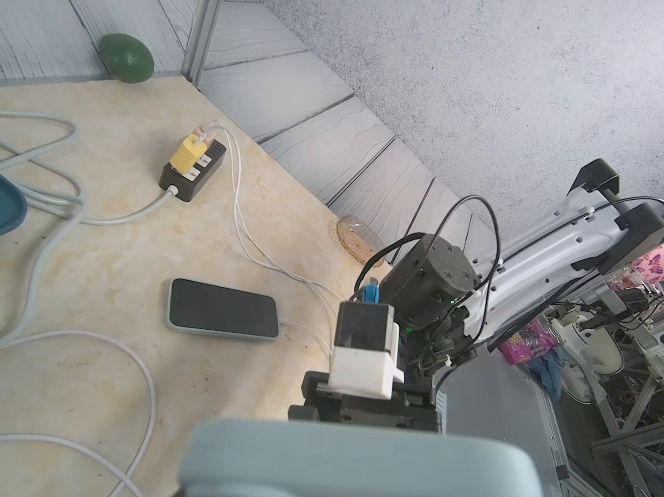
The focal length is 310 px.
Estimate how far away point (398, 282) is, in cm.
25.7
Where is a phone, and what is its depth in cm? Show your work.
Pixel: (206, 309)
Edge pixels: (166, 303), (278, 321)
Apparent span = √((278 − 166)² + (321 − 303)²) = 113 px
Actual span ≈ 14.5 cm
Depth = focal length × actual span ÷ apparent span = 310 × 14.5 ÷ 113 = 39.8 cm
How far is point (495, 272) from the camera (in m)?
0.35
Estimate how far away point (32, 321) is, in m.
0.29
